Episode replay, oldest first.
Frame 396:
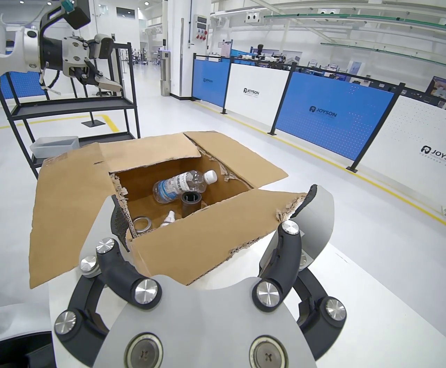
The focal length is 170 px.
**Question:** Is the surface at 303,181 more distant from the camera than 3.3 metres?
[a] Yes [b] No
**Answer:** b

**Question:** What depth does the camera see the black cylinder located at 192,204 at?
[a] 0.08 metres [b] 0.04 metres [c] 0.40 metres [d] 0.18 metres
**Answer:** c

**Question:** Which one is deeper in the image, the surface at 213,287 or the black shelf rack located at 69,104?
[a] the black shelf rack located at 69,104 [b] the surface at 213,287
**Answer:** a

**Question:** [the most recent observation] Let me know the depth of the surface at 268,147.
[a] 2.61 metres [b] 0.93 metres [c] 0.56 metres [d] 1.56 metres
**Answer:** a

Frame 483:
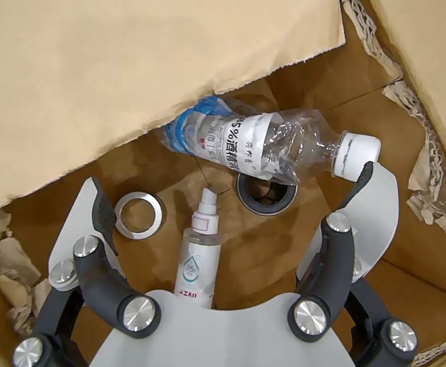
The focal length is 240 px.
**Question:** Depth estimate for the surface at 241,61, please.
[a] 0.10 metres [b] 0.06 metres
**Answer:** a

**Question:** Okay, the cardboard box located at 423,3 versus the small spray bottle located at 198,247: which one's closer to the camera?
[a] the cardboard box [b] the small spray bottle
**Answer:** a

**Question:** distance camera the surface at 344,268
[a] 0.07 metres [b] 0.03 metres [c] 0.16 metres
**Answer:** a

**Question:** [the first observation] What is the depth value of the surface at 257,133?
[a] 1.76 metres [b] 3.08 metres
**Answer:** b

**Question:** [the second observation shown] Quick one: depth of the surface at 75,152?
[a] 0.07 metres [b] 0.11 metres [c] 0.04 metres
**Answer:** b

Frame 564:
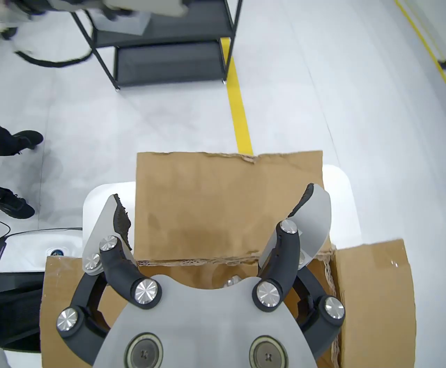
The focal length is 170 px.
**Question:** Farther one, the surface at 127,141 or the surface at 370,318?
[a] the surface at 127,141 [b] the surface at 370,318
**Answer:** a

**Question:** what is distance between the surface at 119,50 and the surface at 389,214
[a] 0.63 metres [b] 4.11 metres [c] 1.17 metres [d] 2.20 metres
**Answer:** d

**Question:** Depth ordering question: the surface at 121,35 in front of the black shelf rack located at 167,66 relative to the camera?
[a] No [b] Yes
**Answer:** b

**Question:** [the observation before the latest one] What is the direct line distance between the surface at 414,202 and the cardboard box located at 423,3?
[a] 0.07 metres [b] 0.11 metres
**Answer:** b

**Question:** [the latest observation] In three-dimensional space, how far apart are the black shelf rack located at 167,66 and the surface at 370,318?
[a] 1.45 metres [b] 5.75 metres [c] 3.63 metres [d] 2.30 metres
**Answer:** a

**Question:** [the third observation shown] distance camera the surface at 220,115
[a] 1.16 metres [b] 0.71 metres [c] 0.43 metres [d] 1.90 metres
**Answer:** a

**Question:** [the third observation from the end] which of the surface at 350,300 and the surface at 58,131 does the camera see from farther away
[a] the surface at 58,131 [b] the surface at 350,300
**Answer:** a

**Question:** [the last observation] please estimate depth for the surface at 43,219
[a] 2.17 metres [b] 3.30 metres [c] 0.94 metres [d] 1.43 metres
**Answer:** c

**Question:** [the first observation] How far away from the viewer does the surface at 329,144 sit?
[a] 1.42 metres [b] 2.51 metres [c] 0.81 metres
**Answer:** b

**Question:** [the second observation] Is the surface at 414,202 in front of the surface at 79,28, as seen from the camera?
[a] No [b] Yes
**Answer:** a

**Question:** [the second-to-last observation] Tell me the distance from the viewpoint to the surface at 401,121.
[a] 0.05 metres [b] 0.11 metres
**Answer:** b

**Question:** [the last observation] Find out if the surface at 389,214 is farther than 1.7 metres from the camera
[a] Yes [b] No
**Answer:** b

